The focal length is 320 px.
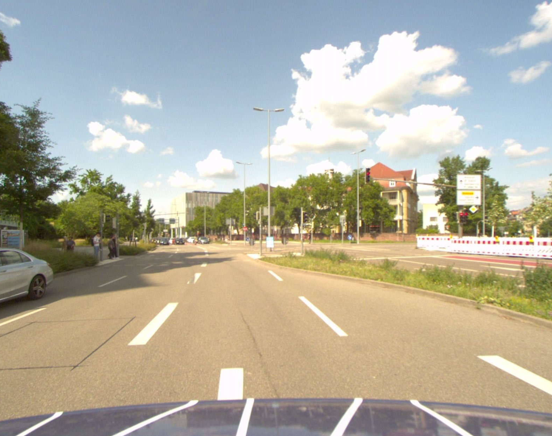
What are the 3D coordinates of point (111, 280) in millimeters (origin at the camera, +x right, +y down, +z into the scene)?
(-6682, 2537, 12289)

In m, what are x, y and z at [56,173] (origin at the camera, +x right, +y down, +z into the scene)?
(-9.43, -1.89, 13.08)

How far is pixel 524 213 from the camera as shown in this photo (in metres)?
32.8

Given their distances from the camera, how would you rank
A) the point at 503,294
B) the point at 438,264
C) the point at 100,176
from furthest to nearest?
1. the point at 100,176
2. the point at 438,264
3. the point at 503,294

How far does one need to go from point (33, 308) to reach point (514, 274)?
16114mm

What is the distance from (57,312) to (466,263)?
57.5 ft

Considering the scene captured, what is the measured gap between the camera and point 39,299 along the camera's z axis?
7.96m

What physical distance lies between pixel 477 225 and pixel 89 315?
90657 millimetres

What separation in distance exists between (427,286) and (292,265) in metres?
6.44

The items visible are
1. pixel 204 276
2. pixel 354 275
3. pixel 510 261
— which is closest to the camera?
pixel 354 275

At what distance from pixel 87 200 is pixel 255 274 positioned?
45363 mm

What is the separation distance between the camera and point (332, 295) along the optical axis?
27.8 feet

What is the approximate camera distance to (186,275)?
1341 centimetres

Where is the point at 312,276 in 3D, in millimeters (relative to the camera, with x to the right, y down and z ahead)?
(1302, 2187, 11891)

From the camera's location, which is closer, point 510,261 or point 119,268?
point 119,268

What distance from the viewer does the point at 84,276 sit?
1363cm

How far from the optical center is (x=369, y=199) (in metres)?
81.7

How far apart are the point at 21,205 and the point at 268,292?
34.3 feet

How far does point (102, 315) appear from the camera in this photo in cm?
676

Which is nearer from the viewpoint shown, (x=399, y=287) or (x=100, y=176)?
(x=399, y=287)

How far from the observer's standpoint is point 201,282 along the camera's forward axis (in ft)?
36.9

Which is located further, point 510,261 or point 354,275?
point 510,261

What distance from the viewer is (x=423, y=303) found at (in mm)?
7489
